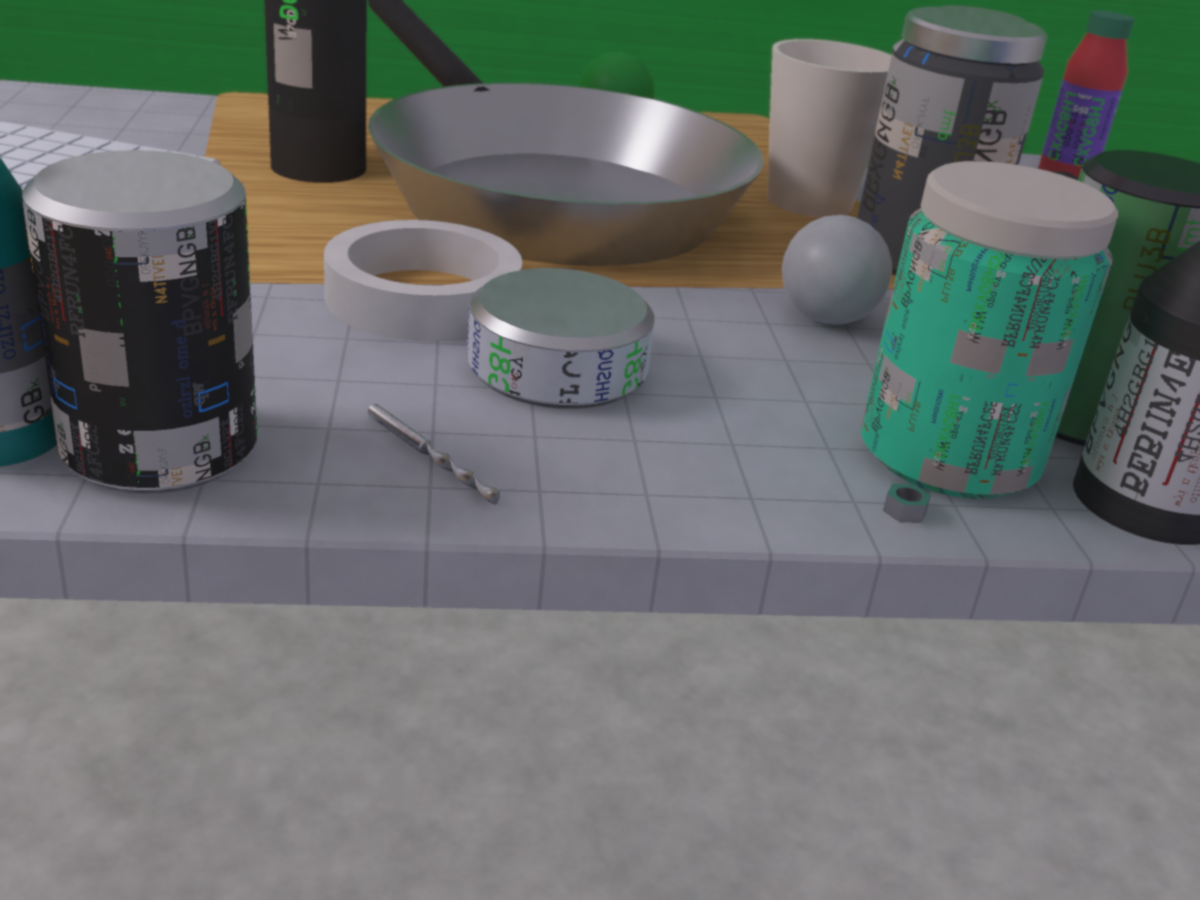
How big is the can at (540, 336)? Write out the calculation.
Actual span ≈ 8.2 cm
Edges: (468, 329), (650, 347)
Span in the image = √((650 − 468)² + (347 − 329)²) = 183 px
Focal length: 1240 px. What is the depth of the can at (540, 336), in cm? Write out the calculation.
Distance from the camera = focal length × actual span / span in the image = 1240 × 8.2 / 183 = 55.6 cm
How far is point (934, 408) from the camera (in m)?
0.500
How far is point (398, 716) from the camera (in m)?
1.632
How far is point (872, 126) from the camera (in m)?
0.782
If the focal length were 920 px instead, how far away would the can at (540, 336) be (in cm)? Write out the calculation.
Distance from the camera = focal length × actual span / span in the image = 920 × 8.2 / 183 = 41.2 cm
